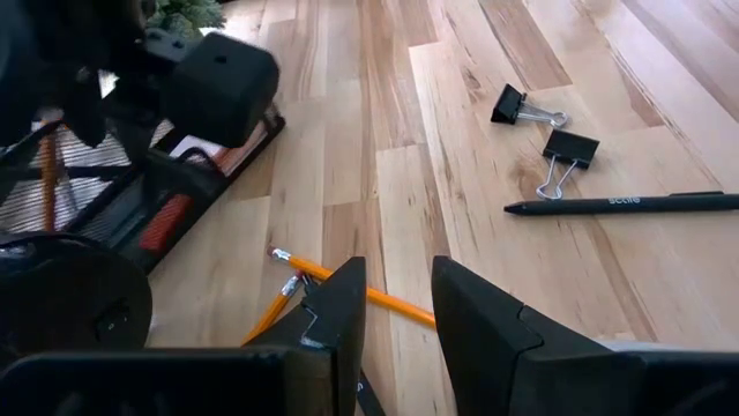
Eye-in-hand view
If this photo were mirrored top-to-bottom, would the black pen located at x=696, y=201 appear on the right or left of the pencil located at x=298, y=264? Right
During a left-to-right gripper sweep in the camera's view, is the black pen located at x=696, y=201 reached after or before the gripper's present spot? After
